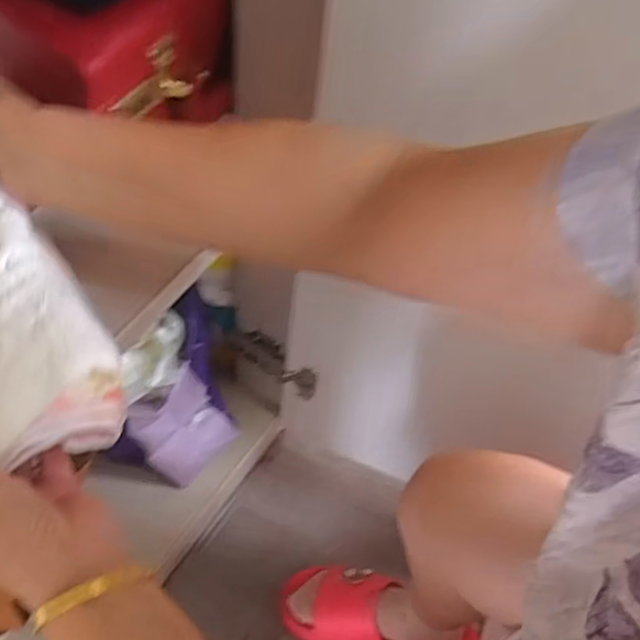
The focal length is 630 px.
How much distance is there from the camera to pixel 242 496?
0.857 metres

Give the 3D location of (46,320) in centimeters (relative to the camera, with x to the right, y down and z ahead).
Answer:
(-13.7, 0.1, 30.3)

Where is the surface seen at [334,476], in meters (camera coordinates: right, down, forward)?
(0.019, 0.235, 0.909)

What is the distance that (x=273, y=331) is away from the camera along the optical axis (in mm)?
783

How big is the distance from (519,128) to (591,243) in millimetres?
322

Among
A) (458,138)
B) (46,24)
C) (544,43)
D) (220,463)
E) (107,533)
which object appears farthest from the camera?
(220,463)

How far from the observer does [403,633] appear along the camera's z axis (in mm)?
723

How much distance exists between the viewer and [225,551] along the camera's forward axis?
2.627 ft

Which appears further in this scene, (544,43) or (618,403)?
(544,43)

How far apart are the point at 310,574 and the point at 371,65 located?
58.1 centimetres

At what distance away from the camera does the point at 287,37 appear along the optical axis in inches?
21.87

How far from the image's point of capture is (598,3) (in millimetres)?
504

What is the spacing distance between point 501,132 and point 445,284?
26.0 centimetres

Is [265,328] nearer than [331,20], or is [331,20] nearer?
[331,20]

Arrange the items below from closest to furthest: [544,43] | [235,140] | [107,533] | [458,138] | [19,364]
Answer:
[19,364]
[235,140]
[544,43]
[458,138]
[107,533]

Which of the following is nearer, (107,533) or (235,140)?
(235,140)

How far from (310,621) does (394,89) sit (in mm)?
580

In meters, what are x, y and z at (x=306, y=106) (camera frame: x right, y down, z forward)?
(-0.019, -0.176, 0.601)

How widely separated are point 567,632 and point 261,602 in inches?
21.57

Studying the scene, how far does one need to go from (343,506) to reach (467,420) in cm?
39.1

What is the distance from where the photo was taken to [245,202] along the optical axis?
0.365 meters

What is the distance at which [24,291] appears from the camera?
1.055 feet

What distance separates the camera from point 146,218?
1.212 ft
